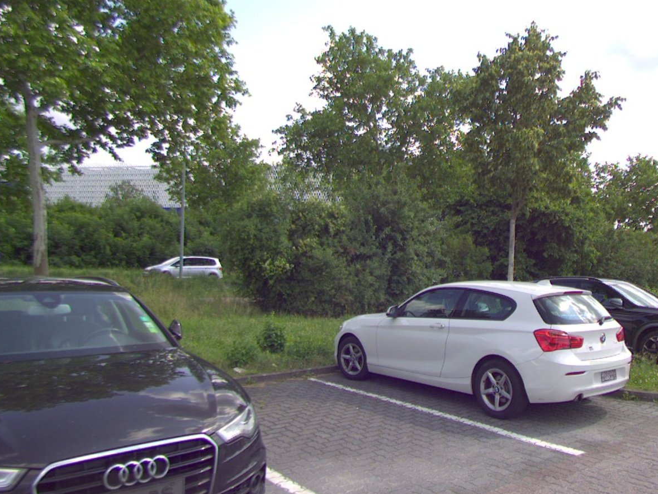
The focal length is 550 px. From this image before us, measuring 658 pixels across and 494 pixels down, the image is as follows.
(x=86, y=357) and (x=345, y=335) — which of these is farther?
(x=345, y=335)

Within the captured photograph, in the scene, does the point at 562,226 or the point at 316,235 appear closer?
the point at 316,235

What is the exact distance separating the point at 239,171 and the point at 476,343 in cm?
3481

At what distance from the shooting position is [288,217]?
16091 mm

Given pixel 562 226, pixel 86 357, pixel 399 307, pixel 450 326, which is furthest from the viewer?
pixel 562 226

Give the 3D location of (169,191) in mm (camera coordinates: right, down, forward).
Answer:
(-11221, -3778, 41813)

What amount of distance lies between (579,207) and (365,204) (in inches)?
351

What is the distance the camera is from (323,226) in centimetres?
1553

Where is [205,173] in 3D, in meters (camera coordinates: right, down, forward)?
(-8.84, -5.11, 42.25)

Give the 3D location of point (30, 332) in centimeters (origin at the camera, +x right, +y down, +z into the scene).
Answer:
(-278, 78, 559)

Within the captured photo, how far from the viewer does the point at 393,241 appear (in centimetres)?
1704

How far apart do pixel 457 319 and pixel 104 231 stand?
154ft

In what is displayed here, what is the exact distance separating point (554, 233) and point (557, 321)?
1568 cm

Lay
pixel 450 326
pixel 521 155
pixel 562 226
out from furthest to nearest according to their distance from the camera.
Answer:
1. pixel 562 226
2. pixel 521 155
3. pixel 450 326

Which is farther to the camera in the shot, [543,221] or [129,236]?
[129,236]

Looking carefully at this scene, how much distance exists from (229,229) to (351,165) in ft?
41.1

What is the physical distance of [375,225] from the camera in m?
16.7

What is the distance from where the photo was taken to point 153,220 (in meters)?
56.2

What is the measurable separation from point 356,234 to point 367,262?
0.81 meters

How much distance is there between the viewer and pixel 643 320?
28.7 feet

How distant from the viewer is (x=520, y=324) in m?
5.68

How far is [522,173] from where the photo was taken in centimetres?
810

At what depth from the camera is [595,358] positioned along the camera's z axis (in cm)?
544
